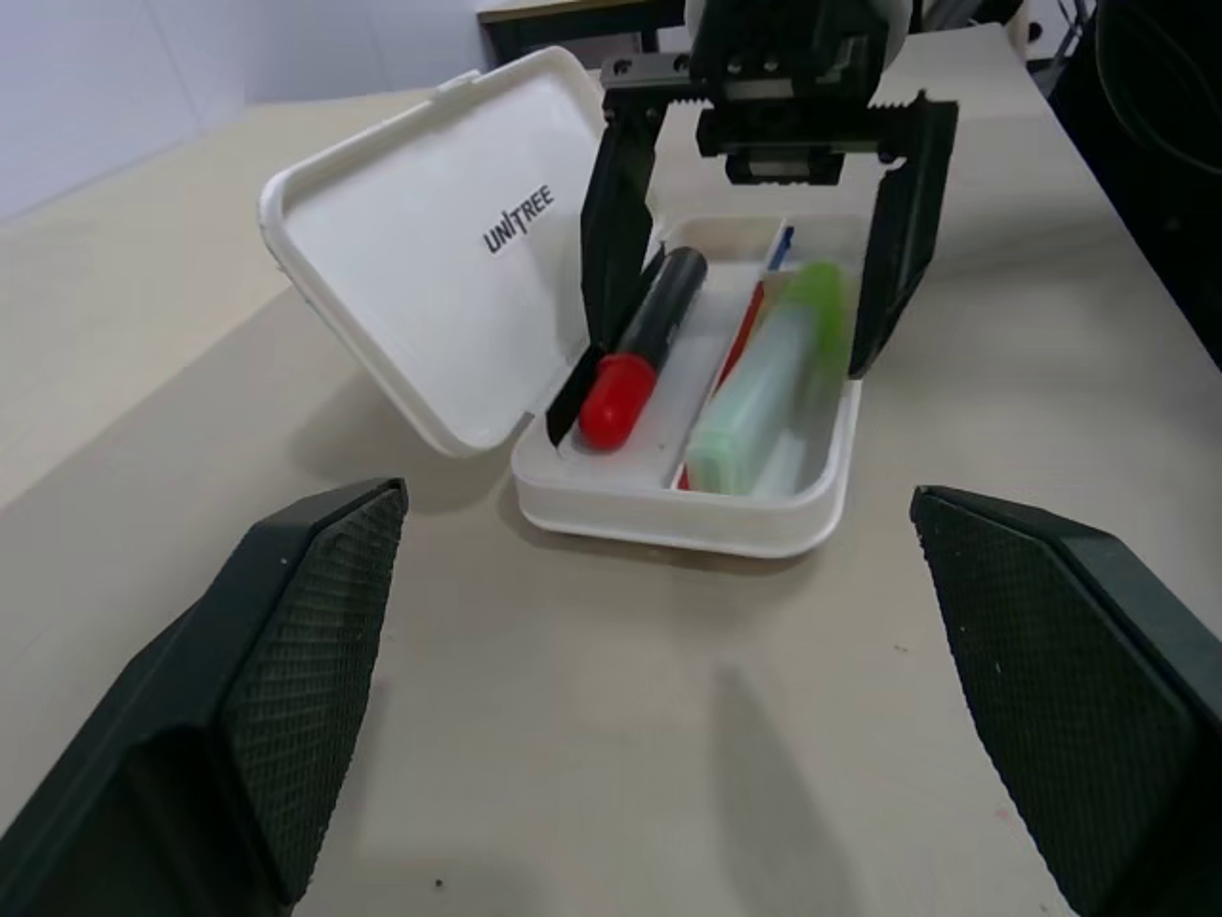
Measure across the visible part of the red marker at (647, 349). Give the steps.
Actual size ≈ 1.5 cm
Opposite edges: (621, 338), (665, 358)
Size in pixels = sqrt((665 - 621)^2 + (358 - 338)^2) = 48 px
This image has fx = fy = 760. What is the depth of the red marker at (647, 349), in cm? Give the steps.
Distance = focal length * actual size / size in pixels = 760 * 1.5 / 48 = 23.8 cm
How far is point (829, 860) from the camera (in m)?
0.125
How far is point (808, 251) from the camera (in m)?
0.310
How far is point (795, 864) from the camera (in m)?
0.126
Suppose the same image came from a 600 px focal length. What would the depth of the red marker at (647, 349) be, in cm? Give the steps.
Distance = focal length * actual size / size in pixels = 600 * 1.5 / 48 = 18.8 cm
